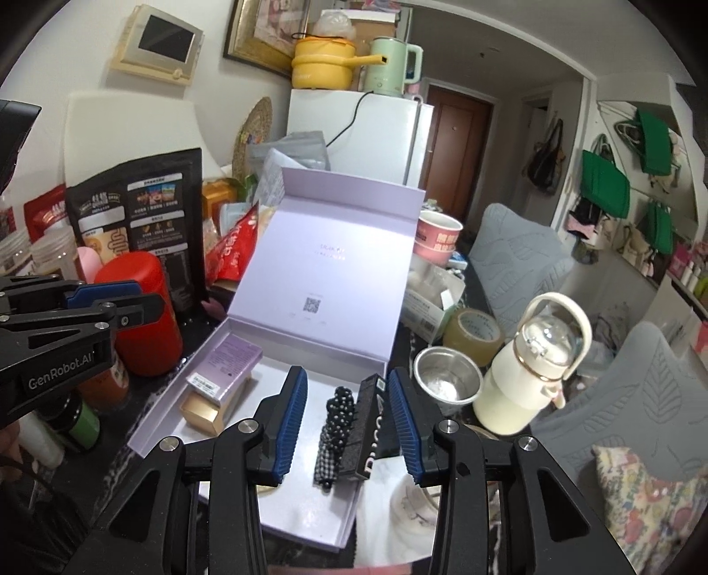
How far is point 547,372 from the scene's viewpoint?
23.1 cm

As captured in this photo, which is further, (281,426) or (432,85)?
(432,85)

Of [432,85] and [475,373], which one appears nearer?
[475,373]

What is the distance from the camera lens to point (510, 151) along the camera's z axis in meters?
2.330

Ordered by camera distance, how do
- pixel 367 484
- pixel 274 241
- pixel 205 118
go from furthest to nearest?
pixel 205 118, pixel 274 241, pixel 367 484

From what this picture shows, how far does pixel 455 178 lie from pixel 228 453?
12.994 ft

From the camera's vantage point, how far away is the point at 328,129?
804 millimetres

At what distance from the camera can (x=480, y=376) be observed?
1.043 ft

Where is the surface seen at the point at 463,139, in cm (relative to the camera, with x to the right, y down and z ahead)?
(155.1, -217.2, 295.2)

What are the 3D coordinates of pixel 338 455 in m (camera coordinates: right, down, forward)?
(-0.009, 0.149, 0.233)

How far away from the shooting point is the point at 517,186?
87.91 inches

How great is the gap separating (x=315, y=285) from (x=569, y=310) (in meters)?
0.310

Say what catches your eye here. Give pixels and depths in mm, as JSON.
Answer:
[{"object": "steel cup", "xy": [447, 376], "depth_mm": 365}, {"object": "cream bottle", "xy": [526, 376], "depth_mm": 247}, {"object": "spotted scrunchie", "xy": [334, 429], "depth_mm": 251}, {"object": "long black box", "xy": [369, 429], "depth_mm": 229}]

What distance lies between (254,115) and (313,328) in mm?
501

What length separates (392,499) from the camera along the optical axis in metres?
0.220

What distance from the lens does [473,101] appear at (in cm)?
259.7

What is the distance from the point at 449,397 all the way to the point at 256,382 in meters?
0.262

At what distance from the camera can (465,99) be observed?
2.614 metres
